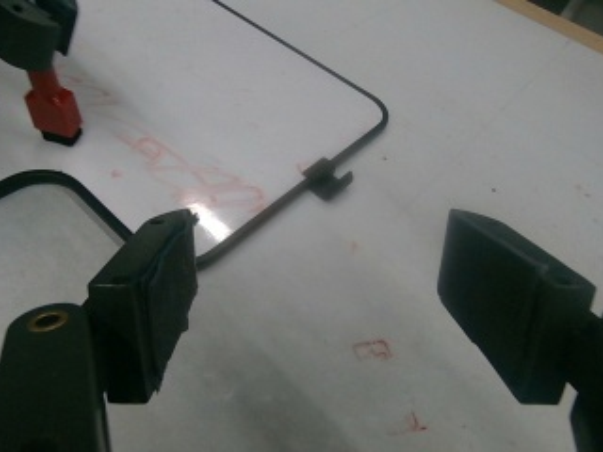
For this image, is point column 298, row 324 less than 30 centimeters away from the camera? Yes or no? yes
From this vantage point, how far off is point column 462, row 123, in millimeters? 251 millimeters
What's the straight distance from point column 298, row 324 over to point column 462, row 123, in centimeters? 17 centimeters
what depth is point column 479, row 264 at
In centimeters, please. 9 centimeters
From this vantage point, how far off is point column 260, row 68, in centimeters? 24 centimeters
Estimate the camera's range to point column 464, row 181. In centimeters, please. 22 centimeters
